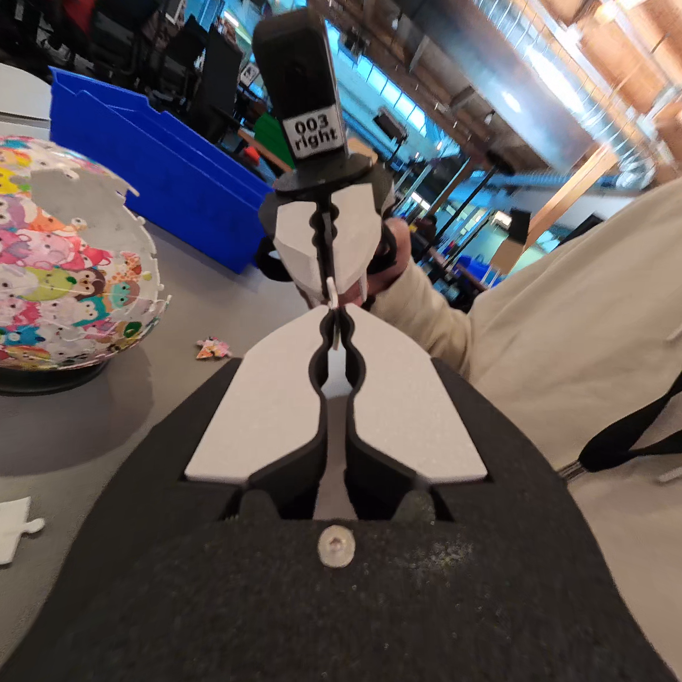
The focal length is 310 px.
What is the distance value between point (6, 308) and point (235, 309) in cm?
26.5

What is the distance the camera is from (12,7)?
206.5 cm

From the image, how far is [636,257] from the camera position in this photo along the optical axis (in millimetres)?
261

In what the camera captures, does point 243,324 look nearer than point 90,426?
No

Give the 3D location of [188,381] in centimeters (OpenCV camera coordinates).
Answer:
(-13.3, 3.4, 27.1)

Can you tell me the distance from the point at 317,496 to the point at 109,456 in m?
0.156

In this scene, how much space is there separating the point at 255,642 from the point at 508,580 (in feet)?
0.118

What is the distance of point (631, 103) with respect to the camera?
3242 mm

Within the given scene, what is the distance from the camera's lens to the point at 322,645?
0.135ft

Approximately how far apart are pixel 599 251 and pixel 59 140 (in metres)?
0.614

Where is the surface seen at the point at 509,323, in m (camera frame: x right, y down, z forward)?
(0.182, -0.020, 0.335)

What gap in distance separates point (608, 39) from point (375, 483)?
482.7cm

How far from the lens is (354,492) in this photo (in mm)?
288

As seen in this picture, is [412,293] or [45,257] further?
[412,293]

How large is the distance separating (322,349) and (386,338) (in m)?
0.022

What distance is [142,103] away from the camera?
49.2cm

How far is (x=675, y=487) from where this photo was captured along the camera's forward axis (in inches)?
6.68

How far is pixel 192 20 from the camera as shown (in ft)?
8.050

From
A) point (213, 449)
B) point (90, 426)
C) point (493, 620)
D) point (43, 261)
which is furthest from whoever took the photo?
point (90, 426)

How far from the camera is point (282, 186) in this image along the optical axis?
0.216 m

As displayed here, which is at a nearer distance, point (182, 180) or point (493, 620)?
point (493, 620)

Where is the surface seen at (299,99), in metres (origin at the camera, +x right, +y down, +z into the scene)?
(-0.028, -0.159, 0.197)

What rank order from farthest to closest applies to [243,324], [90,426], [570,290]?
[243,324] → [570,290] → [90,426]
